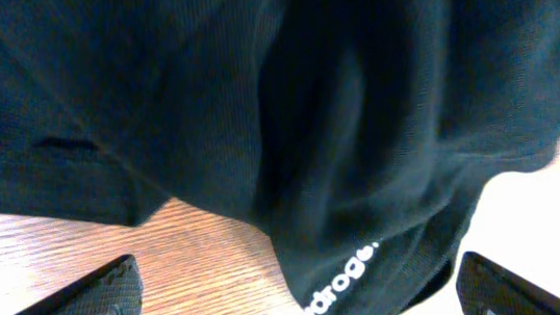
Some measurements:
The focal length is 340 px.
[request] Which sits closer to the camera, the spot at (549,240) or the spot at (7,63), in this frame?
[reply] The spot at (7,63).
[request] Which sits closer to the camera, the spot at (226,203) or the spot at (207,261), in this frame?
[reply] The spot at (226,203).
[request] Which sits closer to the camera, the spot at (554,269) or the spot at (92,183), in this frame?
[reply] The spot at (92,183).
[request] depth from camera for the spot at (53,220)
No need to be exact.
[reply] Roughly 11 cm.
